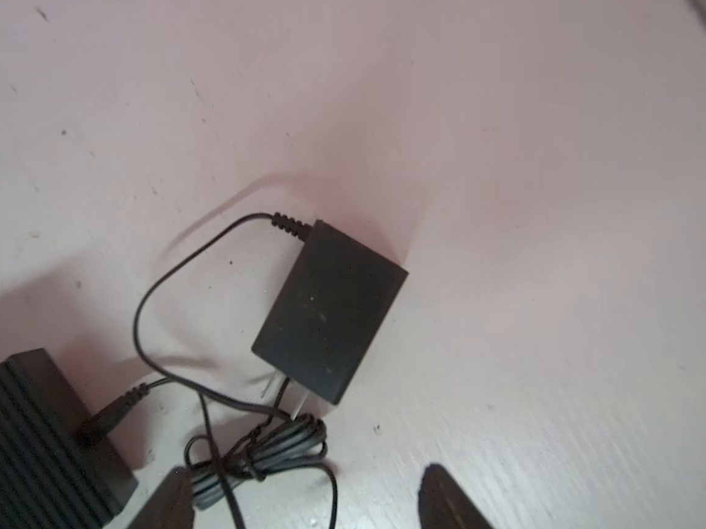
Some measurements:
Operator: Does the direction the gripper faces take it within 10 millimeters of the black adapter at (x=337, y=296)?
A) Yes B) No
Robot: B) No
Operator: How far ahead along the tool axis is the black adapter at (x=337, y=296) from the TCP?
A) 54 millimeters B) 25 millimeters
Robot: A) 54 millimeters
